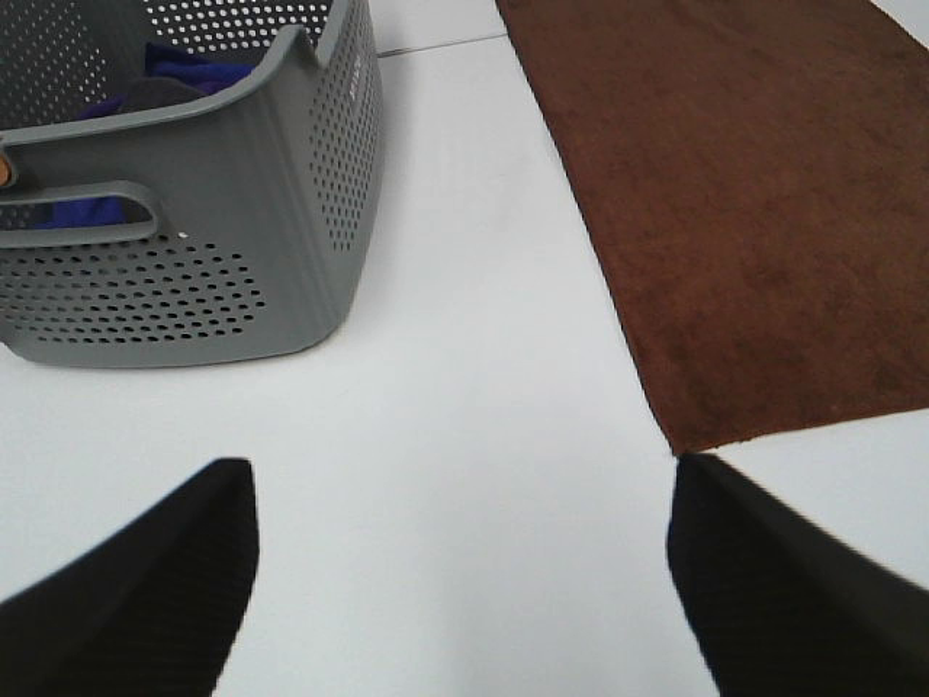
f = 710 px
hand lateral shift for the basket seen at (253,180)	Left 9.9 cm.
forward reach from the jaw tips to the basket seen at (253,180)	25.5 cm.
